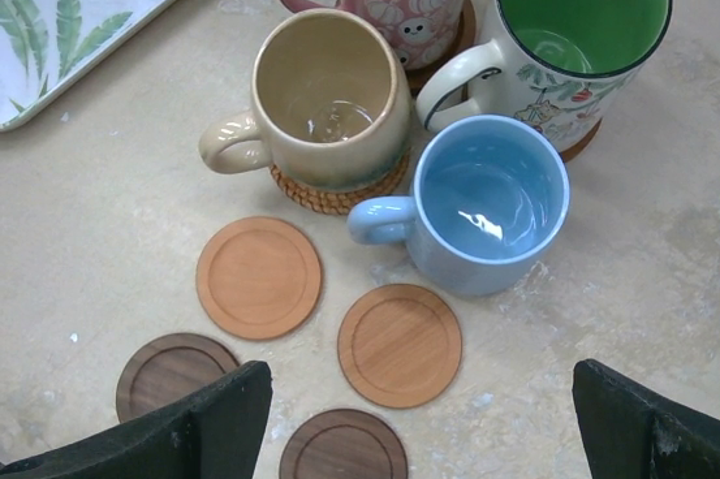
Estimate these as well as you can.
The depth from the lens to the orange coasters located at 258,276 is 37 centimetres.
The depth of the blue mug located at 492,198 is 38 centimetres.
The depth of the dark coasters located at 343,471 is 36 centimetres.
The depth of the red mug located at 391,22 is 32 centimetres.
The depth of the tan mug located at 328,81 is 35 centimetres.
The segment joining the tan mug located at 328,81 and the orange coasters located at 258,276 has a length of 15 centimetres.
